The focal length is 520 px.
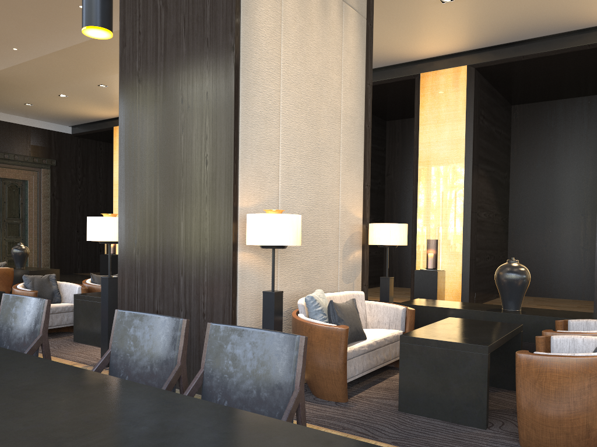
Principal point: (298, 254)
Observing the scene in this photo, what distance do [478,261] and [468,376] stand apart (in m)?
6.55

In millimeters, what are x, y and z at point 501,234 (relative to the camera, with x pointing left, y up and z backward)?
(-4235, 413, -10759)

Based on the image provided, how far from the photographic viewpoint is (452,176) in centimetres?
899

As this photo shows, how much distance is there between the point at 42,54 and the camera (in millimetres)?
8644

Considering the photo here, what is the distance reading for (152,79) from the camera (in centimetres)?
403

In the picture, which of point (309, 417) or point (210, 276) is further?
point (210, 276)

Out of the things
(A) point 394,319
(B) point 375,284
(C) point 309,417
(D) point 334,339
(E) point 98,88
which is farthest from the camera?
(B) point 375,284

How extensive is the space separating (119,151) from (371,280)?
8894 millimetres

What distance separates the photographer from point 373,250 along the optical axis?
40.9 ft

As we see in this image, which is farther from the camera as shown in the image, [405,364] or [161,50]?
[161,50]

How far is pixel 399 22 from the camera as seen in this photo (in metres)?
7.64

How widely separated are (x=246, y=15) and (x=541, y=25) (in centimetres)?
590

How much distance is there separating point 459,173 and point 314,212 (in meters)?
5.27

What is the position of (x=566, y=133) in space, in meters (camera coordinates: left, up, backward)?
(-5.50, 2.48, -10.61)

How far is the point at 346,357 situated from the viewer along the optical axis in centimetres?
361

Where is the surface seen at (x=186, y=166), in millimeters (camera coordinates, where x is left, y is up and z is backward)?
(828, 653, -3828)

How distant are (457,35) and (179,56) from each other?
18.9 ft

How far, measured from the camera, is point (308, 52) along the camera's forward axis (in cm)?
435

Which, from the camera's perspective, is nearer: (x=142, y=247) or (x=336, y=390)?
(x=336, y=390)

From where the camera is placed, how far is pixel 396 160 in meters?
12.7

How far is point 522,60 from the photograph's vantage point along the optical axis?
8.42 m

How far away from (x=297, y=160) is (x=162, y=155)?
3.53 feet

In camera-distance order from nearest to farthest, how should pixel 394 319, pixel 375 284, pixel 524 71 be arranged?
pixel 394 319 < pixel 524 71 < pixel 375 284
